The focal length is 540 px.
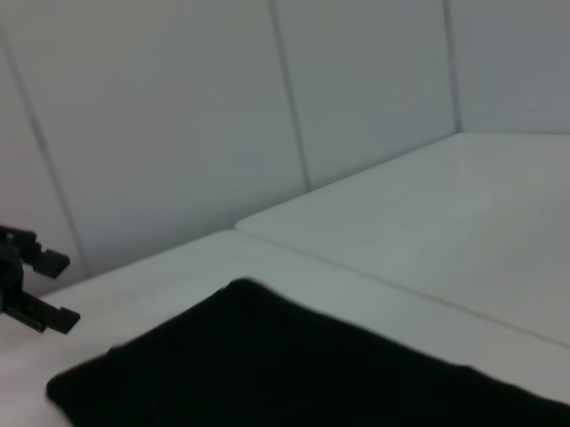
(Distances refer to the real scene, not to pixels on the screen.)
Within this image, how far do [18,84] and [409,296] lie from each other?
1.812ft

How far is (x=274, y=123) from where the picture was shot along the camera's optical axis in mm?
907

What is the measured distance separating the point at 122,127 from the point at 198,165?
5.05 inches

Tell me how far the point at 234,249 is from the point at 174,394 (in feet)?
1.044

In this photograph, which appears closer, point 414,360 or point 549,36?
point 414,360

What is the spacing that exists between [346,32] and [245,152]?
284 millimetres

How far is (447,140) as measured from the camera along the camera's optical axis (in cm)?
113.6

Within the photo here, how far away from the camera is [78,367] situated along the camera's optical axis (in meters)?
0.513

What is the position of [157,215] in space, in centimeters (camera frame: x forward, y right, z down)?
(82.9, -20.5, 0.2)

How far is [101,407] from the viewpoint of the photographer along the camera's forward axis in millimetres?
445

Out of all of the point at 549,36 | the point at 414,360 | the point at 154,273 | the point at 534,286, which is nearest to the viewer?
the point at 414,360

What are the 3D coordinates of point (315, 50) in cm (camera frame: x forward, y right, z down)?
(92.3, 4.3, -28.1)

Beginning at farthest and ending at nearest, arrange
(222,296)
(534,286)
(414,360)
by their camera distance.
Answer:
(222,296), (534,286), (414,360)

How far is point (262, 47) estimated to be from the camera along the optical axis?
0.868 metres

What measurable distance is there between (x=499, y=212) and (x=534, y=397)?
37.4 cm

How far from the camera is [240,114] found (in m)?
0.869

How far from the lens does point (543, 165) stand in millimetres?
854

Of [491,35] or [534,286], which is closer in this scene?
[534,286]

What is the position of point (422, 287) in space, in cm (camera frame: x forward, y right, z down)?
(54.7, 13.3, 7.4)

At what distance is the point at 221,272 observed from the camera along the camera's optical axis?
2.234 feet

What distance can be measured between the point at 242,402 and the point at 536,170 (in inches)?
24.54

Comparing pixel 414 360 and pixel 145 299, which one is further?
pixel 145 299

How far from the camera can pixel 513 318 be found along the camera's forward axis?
469 millimetres
